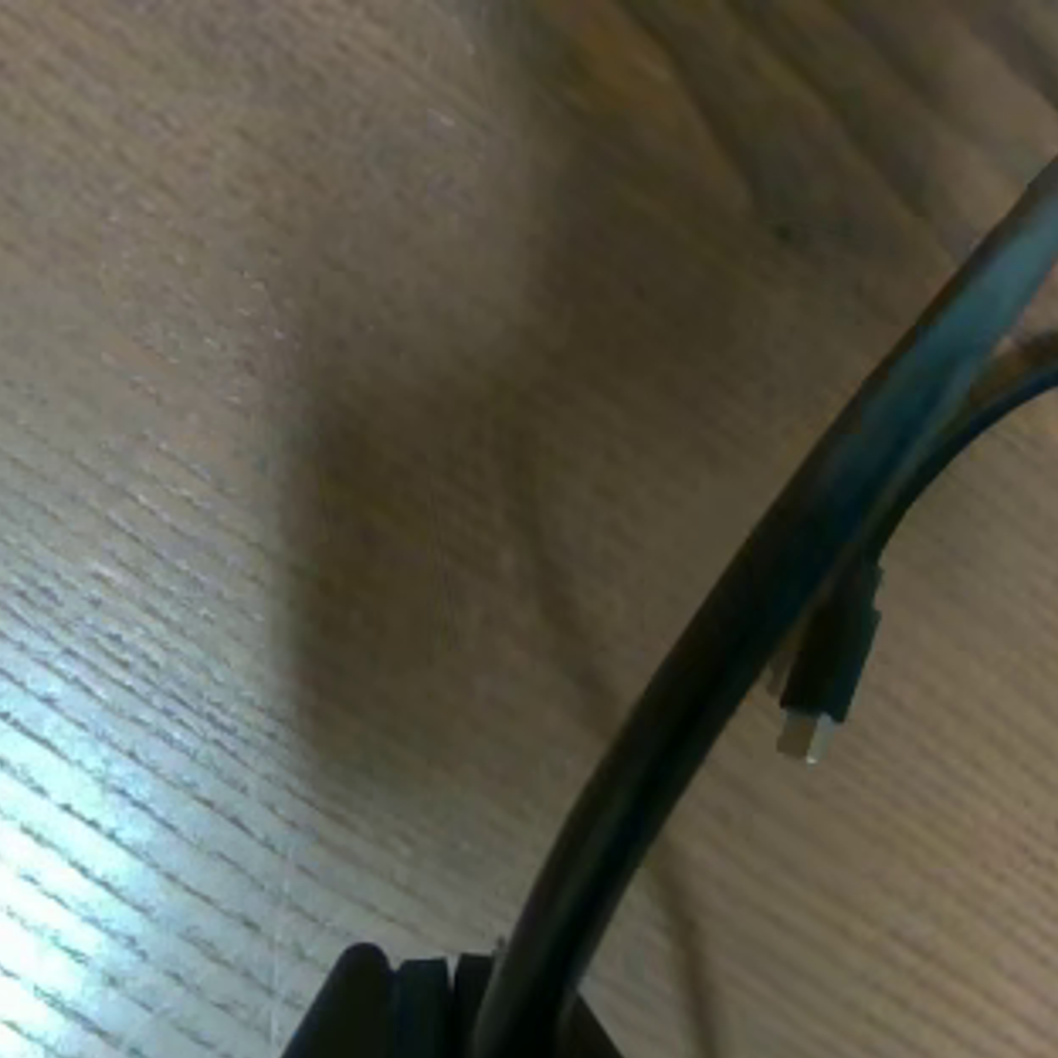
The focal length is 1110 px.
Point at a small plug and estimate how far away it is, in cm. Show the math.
Location: (846, 622)
Endpoints: (796, 754), (862, 565)
Apparent size = √((862 − 796)² + (754 − 565)²) = 200 px
True size ≈ 3.2 cm
Distance from the camera = focal length × true size ÷ apparent size = 1110 × 3.2 ÷ 200 = 17.8 cm
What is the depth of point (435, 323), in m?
0.163
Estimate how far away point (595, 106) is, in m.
0.163
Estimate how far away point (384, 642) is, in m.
0.167
